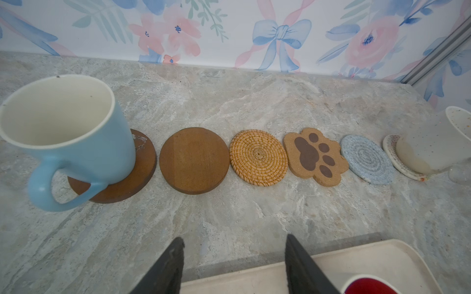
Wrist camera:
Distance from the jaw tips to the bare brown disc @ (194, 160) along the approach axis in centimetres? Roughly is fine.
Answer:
16 cm
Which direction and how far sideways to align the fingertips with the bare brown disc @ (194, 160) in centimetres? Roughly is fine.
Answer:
Left 6 cm
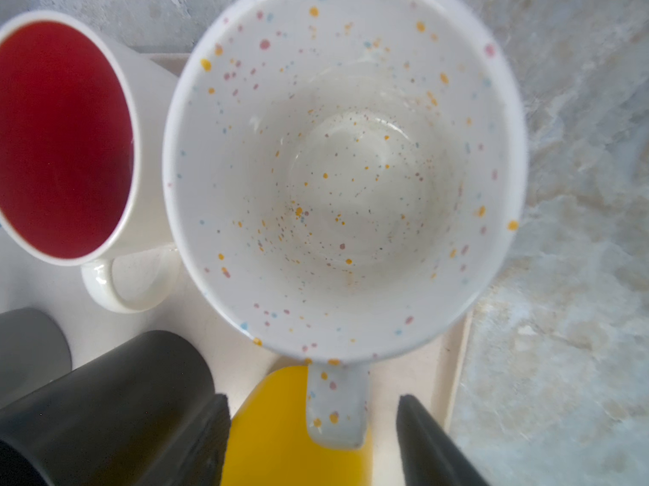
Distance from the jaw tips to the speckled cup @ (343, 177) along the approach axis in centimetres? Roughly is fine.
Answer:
10 cm
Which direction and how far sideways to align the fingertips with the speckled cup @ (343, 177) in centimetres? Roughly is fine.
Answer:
Right 2 cm
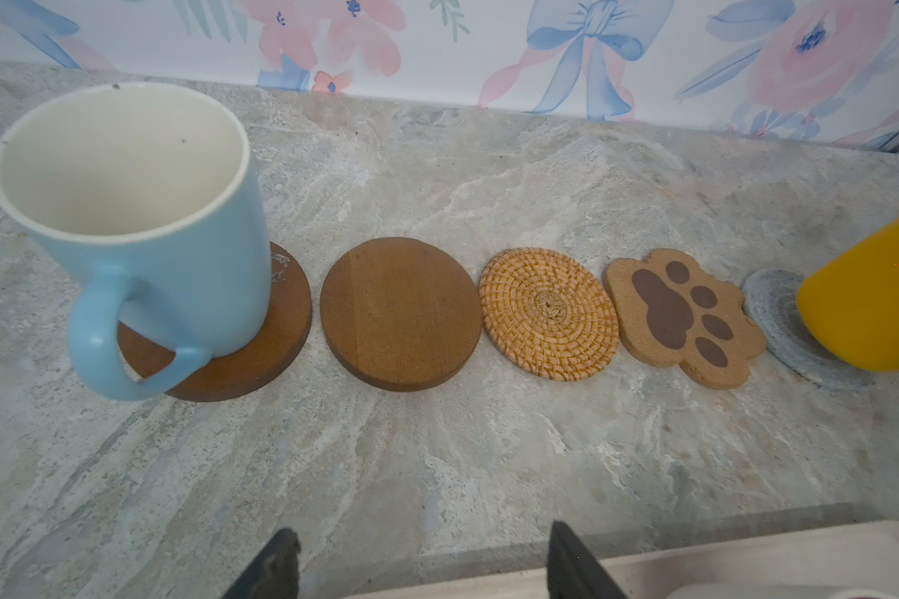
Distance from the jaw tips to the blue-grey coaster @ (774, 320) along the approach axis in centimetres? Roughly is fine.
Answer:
21 cm
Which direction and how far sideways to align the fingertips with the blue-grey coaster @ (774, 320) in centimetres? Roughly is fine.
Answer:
Right 29 cm
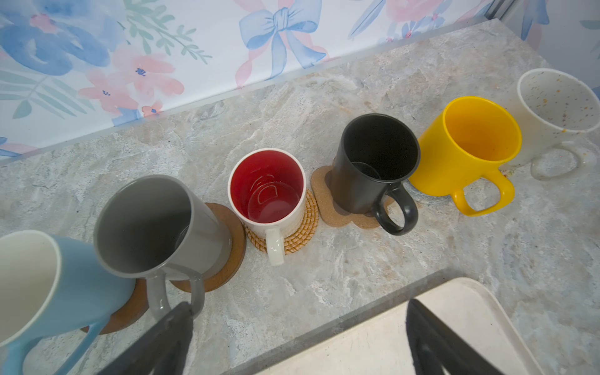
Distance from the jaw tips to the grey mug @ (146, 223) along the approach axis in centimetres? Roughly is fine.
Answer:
12 cm
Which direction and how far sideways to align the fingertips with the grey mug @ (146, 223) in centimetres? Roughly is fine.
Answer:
Left 15 cm
